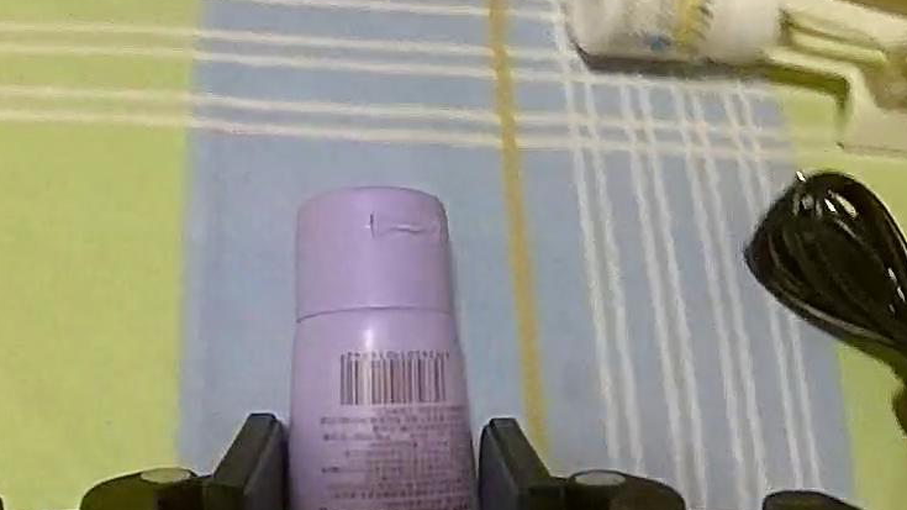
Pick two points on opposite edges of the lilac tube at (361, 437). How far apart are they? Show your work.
Physical span ≈ 2.9 cm
Endpoints: (289, 440), (470, 434)
Span in pixels = sqrt((470 - 289)^2 + (440 - 434)^2) = 181 px
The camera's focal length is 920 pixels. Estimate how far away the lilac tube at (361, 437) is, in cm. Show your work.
Depth = focal length * physical span / span in pixels = 920 * 2.9 / 181 = 14.7 cm
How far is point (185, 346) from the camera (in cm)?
17.8
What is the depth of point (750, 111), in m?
0.219
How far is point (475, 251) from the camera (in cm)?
19.5
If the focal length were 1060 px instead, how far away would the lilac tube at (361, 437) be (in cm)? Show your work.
Depth = focal length * physical span / span in pixels = 1060 * 2.9 / 181 = 17.0 cm
